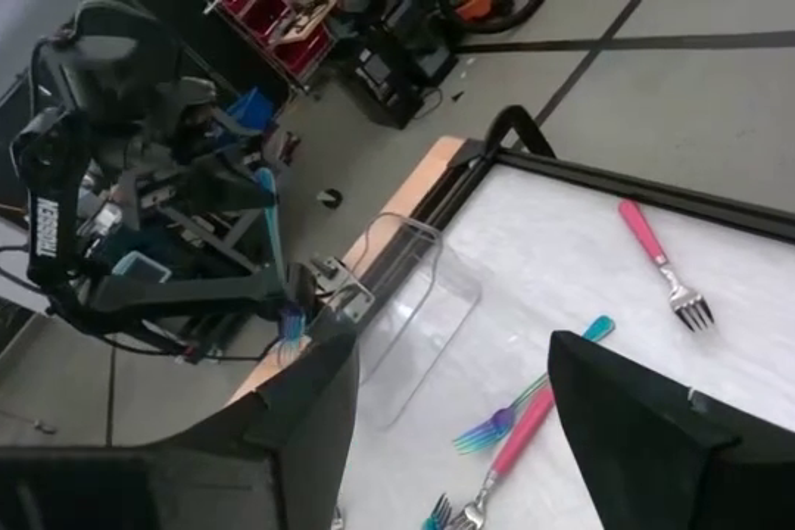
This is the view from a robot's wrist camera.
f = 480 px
**In the approach direction, what's the distance between the fingertips and the slim iridescent teal fork @ 490,432? Report lengths in m.**
I'd say 0.306 m.

**Across and up/down, how far is the slim iridescent teal fork @ 490,432 from where the TCP is pointing? Report lengths in m.**
Slide 0.076 m right and 0.278 m down.

